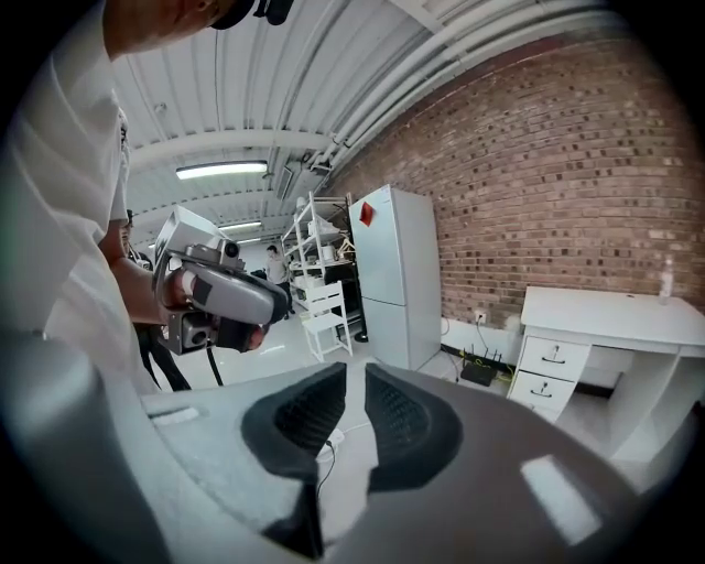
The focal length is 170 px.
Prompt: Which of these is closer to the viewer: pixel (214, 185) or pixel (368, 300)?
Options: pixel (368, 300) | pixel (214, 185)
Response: pixel (368, 300)

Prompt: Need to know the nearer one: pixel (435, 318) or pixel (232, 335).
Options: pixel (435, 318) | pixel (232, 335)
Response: pixel (232, 335)

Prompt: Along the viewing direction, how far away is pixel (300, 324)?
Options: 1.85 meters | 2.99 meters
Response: 2.99 meters

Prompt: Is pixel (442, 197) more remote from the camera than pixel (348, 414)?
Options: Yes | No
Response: Yes

